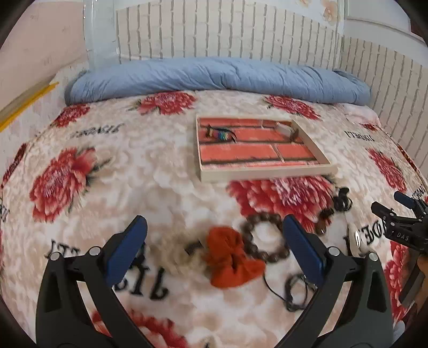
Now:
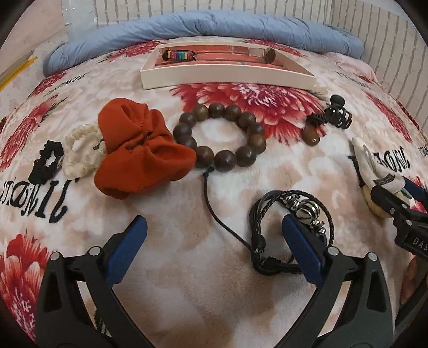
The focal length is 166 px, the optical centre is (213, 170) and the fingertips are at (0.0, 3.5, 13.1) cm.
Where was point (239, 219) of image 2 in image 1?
[280, 288]
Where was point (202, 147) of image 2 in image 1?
[262, 252]
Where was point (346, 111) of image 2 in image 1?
[349, 197]
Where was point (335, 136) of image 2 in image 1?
[338, 223]
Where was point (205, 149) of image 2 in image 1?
[263, 253]
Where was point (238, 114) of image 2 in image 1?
[279, 221]
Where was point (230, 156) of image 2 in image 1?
[277, 256]
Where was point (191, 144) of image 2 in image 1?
[255, 250]
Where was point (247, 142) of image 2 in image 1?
[285, 244]
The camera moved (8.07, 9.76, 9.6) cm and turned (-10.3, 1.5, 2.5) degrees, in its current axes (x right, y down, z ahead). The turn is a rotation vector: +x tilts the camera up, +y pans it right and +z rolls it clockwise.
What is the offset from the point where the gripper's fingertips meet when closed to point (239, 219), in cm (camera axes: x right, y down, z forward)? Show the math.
Same point in image 1: (280, 288)
Lens distortion: too large to triangulate
Depth by eye ≈ 11.8 cm
Right of the camera = (x - centre x) * depth / focal length = (239 - 213) * 11.8 / 166 = 1.8 cm
Down from the camera = (y - centre y) * depth / focal length = (219 - 170) * 11.8 / 166 = 3.5 cm
Offset = (right, down, depth) - fingertips = (1.8, 3.5, 11.8) - (0.0, 3.5, 13.1) = (1.8, 0.0, -1.3) cm
Would closing now pinch that exact spot? yes
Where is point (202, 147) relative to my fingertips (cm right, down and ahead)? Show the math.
Same point in image 1: (262, 252)
Lens distortion: too large to triangulate
Depth by eye ≈ 14.1 cm
Right of the camera = (x - centre x) * depth / focal length = (202 - 213) * 14.1 / 166 = -0.9 cm
Down from the camera = (y - centre y) * depth / focal length = (147 - 170) * 14.1 / 166 = -2.0 cm
Offset = (right, down, depth) - fingertips = (-0.9, -2.0, 14.1) - (0.0, 3.5, 13.1) = (-0.9, -5.5, 1.0) cm
Would closing now pinch that exact spot? no
